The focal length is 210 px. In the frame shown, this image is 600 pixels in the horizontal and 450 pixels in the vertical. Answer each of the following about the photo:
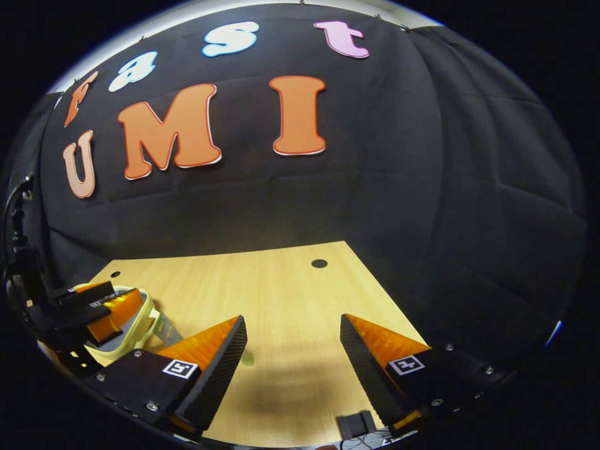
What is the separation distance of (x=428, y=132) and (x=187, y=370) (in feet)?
2.631

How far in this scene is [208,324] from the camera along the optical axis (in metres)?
0.389

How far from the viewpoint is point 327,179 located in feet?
2.126

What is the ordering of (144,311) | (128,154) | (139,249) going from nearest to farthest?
(144,311) < (128,154) < (139,249)

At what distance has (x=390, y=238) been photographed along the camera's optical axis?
73.7 cm

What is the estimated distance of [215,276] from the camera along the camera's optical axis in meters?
0.583

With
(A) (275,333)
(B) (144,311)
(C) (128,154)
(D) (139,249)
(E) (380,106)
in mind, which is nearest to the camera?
(B) (144,311)

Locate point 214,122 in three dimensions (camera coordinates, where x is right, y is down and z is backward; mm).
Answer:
(-243, -341, -480)

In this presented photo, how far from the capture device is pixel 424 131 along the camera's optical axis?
523 millimetres

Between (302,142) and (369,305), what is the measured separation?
0.549m

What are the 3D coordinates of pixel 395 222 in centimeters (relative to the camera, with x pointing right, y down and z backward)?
(36.3, -1.1, -70.3)

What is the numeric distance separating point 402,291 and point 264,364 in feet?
2.330

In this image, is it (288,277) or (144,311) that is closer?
(144,311)

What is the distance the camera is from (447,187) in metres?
0.543

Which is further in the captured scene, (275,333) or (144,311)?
(275,333)

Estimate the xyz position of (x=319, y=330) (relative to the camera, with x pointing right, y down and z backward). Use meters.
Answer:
(0.046, 0.257, -0.379)

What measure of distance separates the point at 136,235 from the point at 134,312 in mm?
536

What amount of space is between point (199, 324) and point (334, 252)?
0.509 m

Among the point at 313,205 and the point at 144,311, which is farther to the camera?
the point at 313,205

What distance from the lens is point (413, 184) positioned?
24.35 inches

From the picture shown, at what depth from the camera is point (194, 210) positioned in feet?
1.985

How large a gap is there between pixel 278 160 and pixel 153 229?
0.530 m

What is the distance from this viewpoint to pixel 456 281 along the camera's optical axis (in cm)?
52.8
